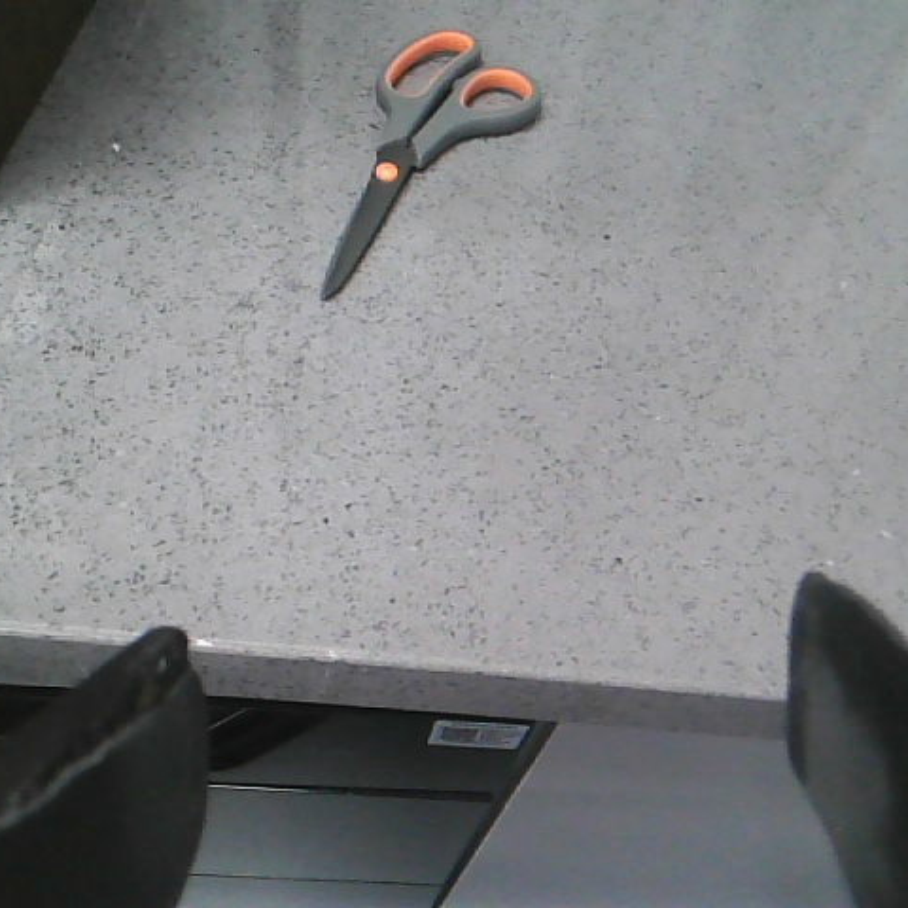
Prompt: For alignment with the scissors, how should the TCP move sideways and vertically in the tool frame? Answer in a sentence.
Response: The offset is 3.0 centimeters to the left and 5.5 centimeters up.

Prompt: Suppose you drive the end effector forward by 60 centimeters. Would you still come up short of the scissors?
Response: No

